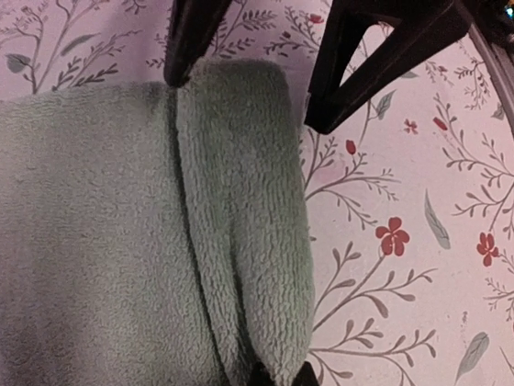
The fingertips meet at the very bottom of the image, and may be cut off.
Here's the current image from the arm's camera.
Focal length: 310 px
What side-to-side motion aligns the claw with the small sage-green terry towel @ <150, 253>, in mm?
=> Close to 46 millimeters to the left.
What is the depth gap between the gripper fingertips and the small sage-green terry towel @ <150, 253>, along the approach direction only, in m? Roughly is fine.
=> Around 0.02 meters forward.
